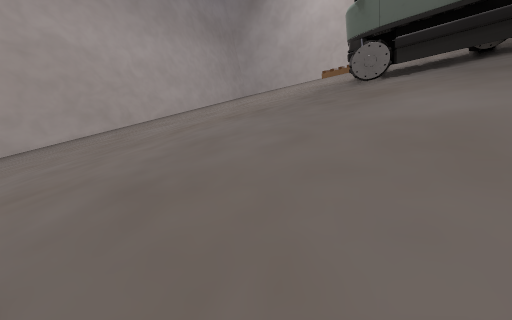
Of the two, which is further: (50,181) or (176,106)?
(176,106)

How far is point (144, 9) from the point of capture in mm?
5340

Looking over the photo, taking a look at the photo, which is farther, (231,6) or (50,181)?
(231,6)

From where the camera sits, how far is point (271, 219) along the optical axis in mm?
80

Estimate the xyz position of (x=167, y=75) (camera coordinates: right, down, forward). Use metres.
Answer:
(-2.700, -2.578, 5.892)

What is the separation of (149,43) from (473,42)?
675.3cm

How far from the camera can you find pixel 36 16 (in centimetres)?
355.3

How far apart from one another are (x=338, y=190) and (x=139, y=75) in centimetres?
637.8

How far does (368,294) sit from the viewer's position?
46 millimetres

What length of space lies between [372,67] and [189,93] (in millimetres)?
6817

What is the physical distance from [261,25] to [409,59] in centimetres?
939.6

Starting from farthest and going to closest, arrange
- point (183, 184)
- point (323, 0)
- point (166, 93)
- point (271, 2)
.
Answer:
point (271, 2)
point (323, 0)
point (166, 93)
point (183, 184)

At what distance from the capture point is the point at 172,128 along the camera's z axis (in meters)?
0.676

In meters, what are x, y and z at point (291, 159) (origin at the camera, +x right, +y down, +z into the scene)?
(0.026, 0.000, 0.139)

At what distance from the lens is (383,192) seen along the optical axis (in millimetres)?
80

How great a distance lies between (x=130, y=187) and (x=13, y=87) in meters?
5.247

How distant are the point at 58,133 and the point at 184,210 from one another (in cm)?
529.0

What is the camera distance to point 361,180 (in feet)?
0.303

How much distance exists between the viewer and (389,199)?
7.5 centimetres

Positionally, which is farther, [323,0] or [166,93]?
[323,0]

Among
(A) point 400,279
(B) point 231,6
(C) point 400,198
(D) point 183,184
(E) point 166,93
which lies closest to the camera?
(A) point 400,279

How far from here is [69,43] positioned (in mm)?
3940

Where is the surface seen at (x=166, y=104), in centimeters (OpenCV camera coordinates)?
(-269.9, -167.4, 582.4)
